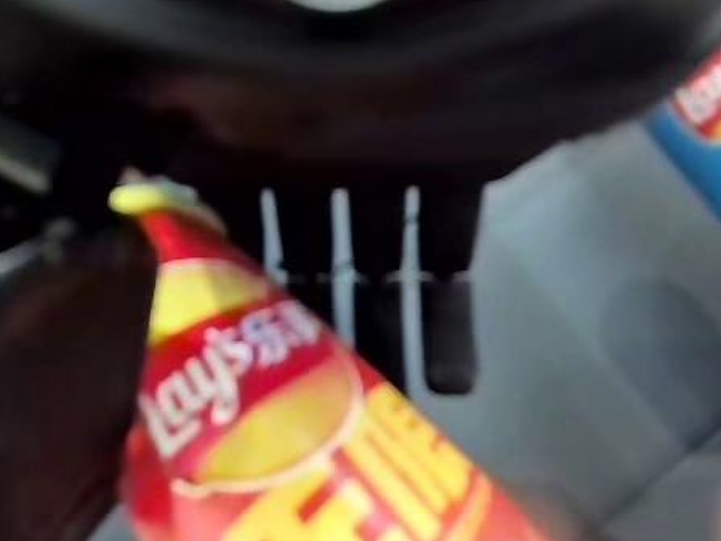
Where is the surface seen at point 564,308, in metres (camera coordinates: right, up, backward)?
(0.110, -0.021, -0.260)

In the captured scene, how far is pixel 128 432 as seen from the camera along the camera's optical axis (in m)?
0.08

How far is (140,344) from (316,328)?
0.110 feet

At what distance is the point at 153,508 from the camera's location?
0.08 meters

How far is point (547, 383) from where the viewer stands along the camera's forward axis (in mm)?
250

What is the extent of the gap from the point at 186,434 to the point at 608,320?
0.788 ft

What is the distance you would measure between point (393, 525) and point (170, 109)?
0.07 metres

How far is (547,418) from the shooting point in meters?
0.24

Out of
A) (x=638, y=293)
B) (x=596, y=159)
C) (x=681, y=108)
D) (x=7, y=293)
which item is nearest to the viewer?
(x=7, y=293)

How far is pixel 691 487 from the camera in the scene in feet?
0.68

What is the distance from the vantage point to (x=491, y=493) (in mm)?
87

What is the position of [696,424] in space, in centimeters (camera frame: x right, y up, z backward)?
(16.9, -7.8, -24.0)

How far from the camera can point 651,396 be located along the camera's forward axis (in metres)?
0.25

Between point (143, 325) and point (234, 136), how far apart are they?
1.34 inches

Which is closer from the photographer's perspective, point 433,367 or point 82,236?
point 82,236

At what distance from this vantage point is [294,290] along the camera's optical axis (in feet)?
0.41

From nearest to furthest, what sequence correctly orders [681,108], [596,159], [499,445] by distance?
[681,108] < [499,445] < [596,159]

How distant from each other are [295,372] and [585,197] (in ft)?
0.80

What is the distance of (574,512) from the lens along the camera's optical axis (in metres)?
0.23

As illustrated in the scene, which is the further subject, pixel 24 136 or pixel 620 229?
pixel 620 229

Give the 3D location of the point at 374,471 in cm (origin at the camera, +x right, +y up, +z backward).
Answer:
(0.2, -3.4, -8.1)

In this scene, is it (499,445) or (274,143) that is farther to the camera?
(499,445)
